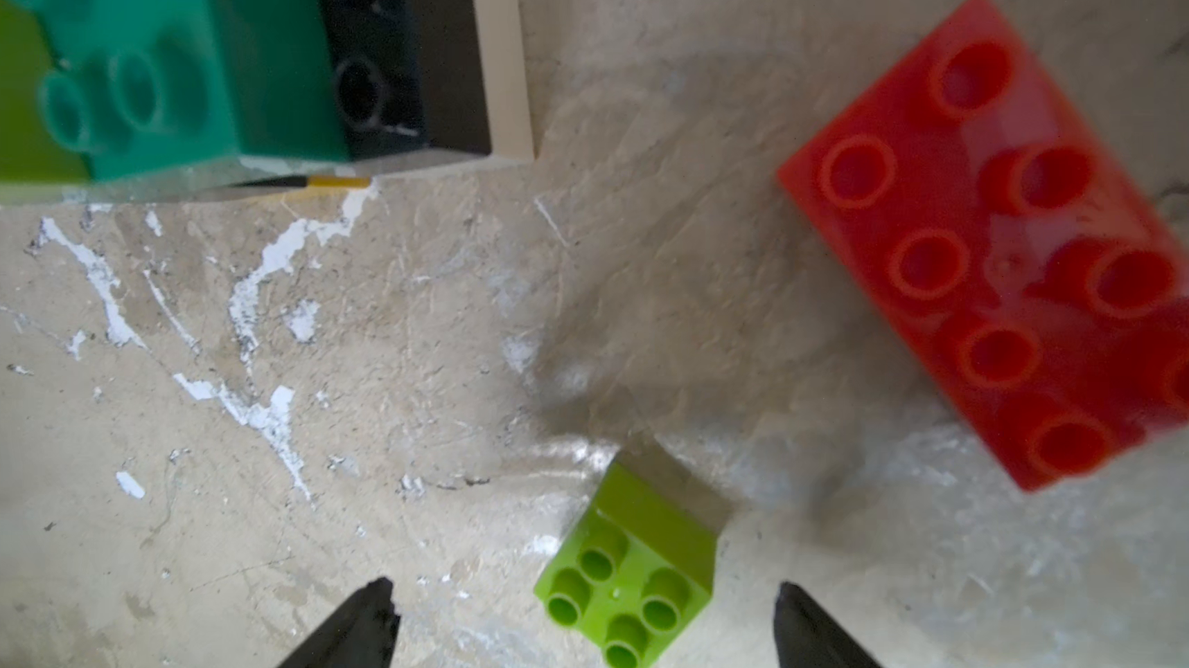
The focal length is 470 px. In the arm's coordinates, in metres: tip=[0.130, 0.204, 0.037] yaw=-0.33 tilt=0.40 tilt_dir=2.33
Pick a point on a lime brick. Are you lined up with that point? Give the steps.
Lime brick: at (630, 574)
Where the gripper would land: (590, 581)
Offset right in the picture ≈ 0.008 m
Offset up in the picture ≈ -0.001 m
Picture right, in the arm's axes = (cos(yaw), sin(yaw)) = (cos(-0.33), sin(-0.33)) = (0.946, -0.324)
Picture up, in the arm's axes = (-sin(yaw), cos(yaw)) = (0.324, 0.946)
Move = offset right · picture right + offset up · picture up = 0.008 · (0.946, -0.324) + (-0.001) · (0.324, 0.946) = (0.007, -0.004) m
Target = tip + move = (0.130, 0.204) + (0.007, -0.004) = (0.137, 0.200) m
Length of the move = √(0.007² + (-0.004)²) = 0.008 m
Lined up (within 0.02 m)? 0.008 < 0.02, so yes
